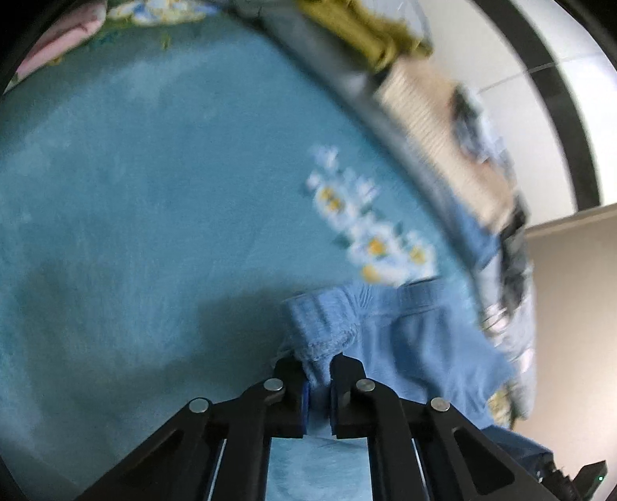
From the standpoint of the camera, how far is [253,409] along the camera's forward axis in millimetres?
62

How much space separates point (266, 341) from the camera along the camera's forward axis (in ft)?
0.468

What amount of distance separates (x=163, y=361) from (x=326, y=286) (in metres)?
0.124

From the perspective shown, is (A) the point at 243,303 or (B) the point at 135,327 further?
(A) the point at 243,303

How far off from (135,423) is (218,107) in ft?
0.749

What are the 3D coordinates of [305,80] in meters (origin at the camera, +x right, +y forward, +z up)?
(-0.006, 0.237, 0.205)

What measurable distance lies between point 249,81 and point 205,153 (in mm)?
106

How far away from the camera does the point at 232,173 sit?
15.9 centimetres

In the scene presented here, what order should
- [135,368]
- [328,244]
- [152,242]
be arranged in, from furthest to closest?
[328,244]
[152,242]
[135,368]

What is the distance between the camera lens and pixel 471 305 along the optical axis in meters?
0.336

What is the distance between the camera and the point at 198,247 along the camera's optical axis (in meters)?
0.134

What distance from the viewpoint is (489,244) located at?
305 mm

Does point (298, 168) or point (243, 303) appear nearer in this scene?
point (243, 303)

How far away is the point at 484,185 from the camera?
11.54 inches

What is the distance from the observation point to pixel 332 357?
9.7 cm

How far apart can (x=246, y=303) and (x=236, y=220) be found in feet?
0.176

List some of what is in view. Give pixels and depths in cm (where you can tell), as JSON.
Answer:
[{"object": "teal blanket", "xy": [153, 193], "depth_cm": 12.4}, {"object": "blue shorts", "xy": [410, 343]}]

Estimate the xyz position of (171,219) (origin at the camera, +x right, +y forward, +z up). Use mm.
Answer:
(-82, 128, 20)
